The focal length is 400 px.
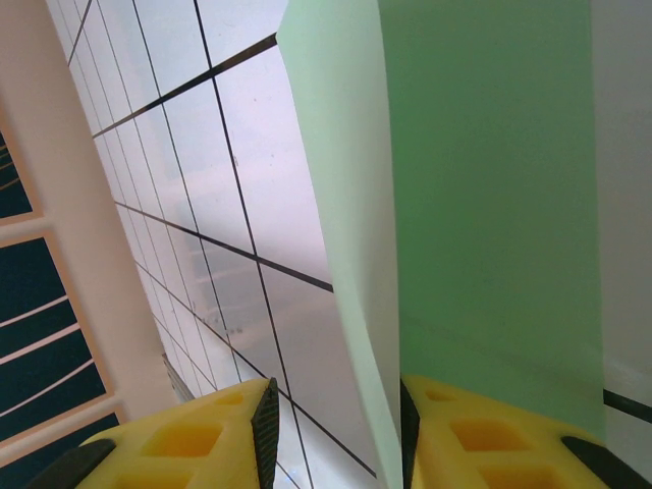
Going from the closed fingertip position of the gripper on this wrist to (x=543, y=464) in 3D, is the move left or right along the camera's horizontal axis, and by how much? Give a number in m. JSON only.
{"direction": "right", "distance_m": 0.029}

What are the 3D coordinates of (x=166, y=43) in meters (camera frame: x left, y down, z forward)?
(0.094, -0.122, 0.237)

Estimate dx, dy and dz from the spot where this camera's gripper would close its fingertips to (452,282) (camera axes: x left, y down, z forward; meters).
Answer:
(-0.035, -0.025, 0.023)

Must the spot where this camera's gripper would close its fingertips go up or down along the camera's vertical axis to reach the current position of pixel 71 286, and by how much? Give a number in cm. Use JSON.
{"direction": "down", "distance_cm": 3.0}

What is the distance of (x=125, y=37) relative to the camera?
0.300m

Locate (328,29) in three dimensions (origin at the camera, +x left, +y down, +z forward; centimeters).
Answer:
(-0.1, -6.3, 11.5)

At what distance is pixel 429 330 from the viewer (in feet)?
0.431

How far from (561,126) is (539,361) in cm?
5.8

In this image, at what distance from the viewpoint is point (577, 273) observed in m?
0.087

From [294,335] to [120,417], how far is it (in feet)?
2.339

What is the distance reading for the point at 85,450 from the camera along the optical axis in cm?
6.1

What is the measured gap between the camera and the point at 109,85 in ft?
1.303

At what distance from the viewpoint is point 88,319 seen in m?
0.699

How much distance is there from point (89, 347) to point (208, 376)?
1.211ft

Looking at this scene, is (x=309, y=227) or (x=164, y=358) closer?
(x=309, y=227)

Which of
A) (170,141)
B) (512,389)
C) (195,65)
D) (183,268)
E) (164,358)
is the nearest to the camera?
(512,389)

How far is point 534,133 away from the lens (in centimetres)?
8.4

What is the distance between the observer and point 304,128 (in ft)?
0.490

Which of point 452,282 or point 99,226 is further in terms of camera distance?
point 99,226

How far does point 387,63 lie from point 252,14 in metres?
0.075

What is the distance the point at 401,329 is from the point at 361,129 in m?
0.072

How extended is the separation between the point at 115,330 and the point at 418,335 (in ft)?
2.394

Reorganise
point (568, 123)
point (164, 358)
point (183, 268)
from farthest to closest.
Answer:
point (164, 358) → point (183, 268) → point (568, 123)

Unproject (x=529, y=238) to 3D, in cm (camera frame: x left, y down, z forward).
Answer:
(-4.7, -0.2, 9.3)

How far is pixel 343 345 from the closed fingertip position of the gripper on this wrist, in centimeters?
8.9

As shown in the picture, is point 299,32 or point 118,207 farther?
point 118,207

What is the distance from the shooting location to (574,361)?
0.094 m
